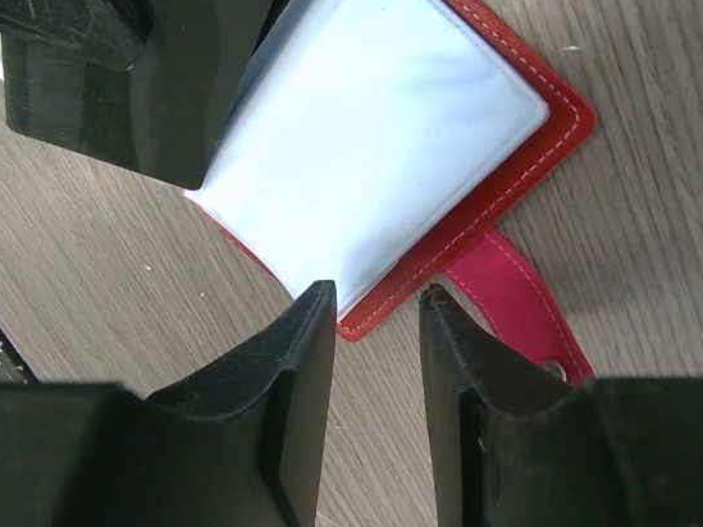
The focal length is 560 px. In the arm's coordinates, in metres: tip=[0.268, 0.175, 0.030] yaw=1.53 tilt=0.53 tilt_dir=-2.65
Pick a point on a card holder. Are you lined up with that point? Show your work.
Card holder: pixel (405, 117)
Spot straight below the gripper: (383, 278)
Error right in the picture ~ 0.006 m
Error up in the picture ~ 0.046 m
Picture right, in the arm's axes = (cos(yaw), sin(yaw)) = (cos(1.53), sin(1.53)) = (0.041, 0.999)
Picture up, in the arm's axes = (-sin(yaw), cos(yaw)) = (-0.999, 0.041)
Move = error right * picture right + error up * picture up = 0.006 * (0.041, 0.999) + 0.046 * (-0.999, 0.041) = (-0.046, 0.008) m
Target = tip + move = (0.268, 0.175) + (-0.046, 0.008) = (0.222, 0.183) m
Distance to move = sqrt((-0.046)**2 + 0.008**2) = 0.047 m
Lined up (within 0.02 m)? 0.047 >= 0.02, so no
